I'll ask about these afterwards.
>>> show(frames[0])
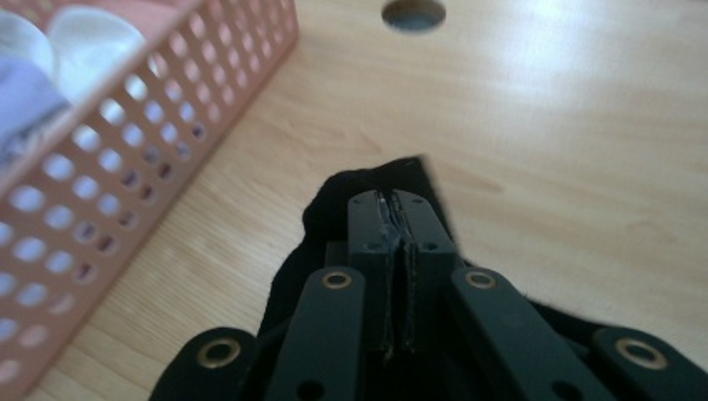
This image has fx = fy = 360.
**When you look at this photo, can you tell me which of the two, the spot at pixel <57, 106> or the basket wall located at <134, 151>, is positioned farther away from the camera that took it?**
spot at pixel <57, 106>

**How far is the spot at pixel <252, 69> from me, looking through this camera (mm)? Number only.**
233

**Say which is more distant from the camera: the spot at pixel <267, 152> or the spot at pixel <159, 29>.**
spot at pixel <267, 152>

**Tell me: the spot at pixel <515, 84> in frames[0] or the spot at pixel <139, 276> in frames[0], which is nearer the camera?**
spot at pixel <139, 276> in frames[0]

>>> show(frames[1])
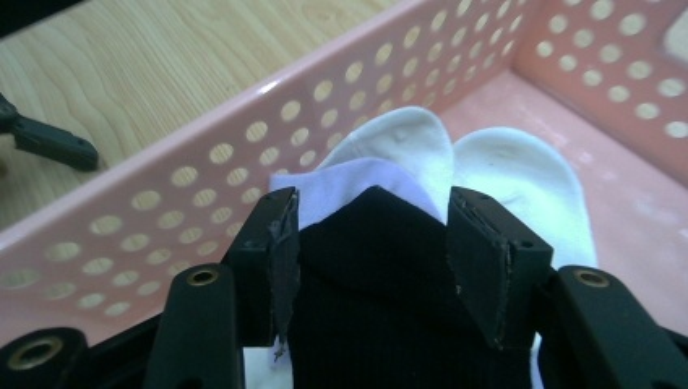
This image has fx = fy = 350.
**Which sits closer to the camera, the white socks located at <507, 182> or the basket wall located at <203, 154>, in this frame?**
basket wall

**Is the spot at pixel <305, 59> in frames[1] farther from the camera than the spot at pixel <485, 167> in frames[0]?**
No.

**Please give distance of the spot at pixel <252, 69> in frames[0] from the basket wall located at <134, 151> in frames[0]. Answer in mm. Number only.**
96

